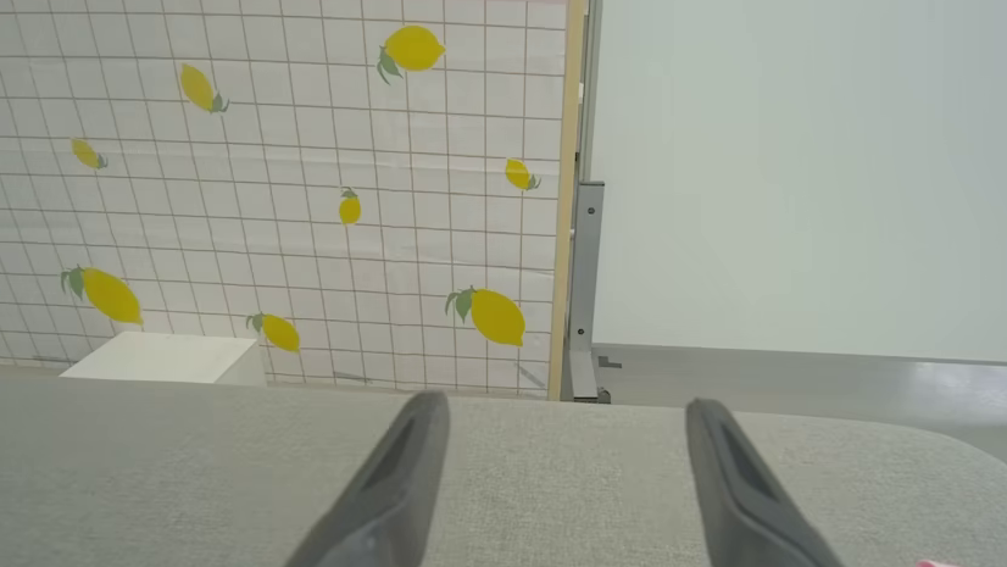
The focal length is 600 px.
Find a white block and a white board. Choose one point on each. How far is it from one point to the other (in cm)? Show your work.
White block: at (140, 355), depth ≈ 86.5 cm
White board: at (949, 120), depth ≈ 88.3 cm
Difference in the image plane ≈ 123.8 cm
Depth difference = 88.3 − 86.5 = 1.8 cm
Distance = √(difference in the image plane² + depth difference²) = √(123.8² + 1.8²) = 123.8 cm
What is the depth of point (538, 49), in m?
0.720
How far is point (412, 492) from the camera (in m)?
0.083
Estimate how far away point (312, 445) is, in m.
0.348
